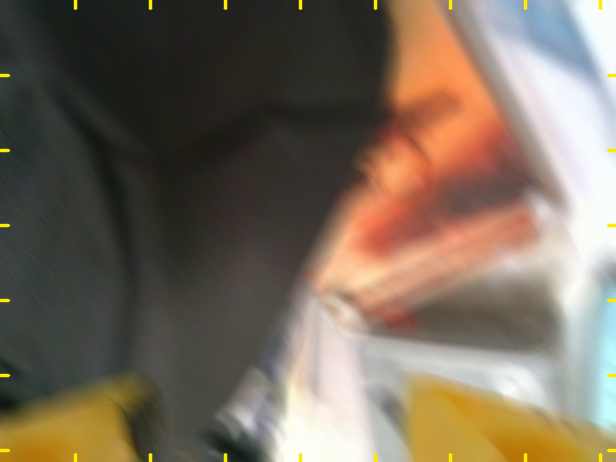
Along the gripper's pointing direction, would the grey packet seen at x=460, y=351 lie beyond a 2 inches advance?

Yes.

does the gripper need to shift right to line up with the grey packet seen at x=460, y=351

Yes.

